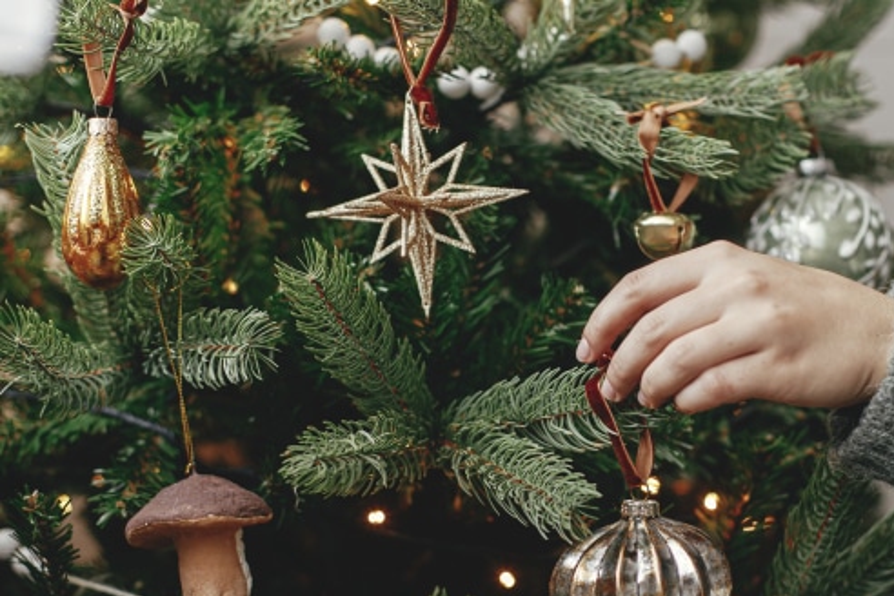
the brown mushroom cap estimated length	6.6 cm
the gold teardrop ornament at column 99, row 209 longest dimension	8.0 cm
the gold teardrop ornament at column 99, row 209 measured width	3.6 cm
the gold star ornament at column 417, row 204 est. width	10.4 cm
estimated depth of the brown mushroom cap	67.3 cm
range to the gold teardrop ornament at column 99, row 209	68.8 cm
